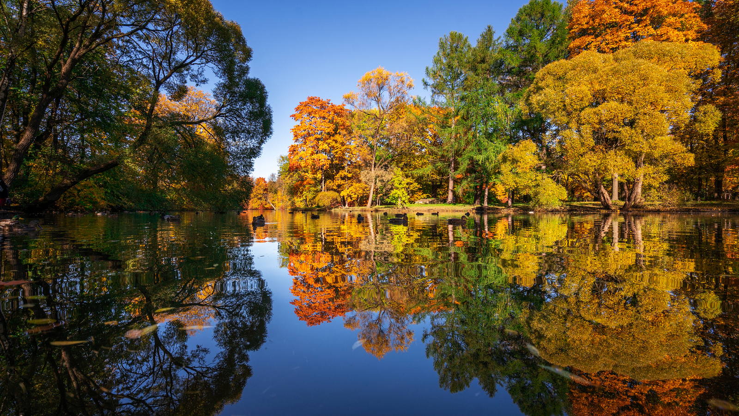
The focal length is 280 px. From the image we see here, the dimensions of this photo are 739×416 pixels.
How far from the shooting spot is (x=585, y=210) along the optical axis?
23375 millimetres

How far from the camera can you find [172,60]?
12.8 m

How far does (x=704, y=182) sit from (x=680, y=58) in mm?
15707

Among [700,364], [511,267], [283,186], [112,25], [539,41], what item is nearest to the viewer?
[700,364]

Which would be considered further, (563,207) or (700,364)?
(563,207)

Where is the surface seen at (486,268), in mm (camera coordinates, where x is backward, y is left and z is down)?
(-4328, -1774, 924)

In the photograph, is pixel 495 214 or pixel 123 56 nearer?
pixel 123 56

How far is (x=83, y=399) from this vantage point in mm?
1442

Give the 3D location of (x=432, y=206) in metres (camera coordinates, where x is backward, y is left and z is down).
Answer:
(-28.50, -6.31, -0.12)

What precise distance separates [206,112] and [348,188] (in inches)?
781

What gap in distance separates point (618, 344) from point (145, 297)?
4195 millimetres

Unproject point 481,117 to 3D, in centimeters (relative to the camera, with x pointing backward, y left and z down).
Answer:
(-2878, -1138, -913)

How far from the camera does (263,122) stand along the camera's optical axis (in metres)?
15.0

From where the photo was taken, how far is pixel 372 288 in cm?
339

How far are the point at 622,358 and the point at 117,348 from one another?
3364mm

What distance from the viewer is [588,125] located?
1917 centimetres

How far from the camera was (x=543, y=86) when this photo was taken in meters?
22.5

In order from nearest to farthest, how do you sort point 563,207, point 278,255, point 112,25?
point 278,255 < point 112,25 < point 563,207

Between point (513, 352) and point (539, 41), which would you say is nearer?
point (513, 352)

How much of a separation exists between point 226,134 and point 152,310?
44.4 ft

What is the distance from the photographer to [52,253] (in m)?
5.34

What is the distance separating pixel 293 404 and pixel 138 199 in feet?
61.4

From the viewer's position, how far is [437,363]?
194 centimetres
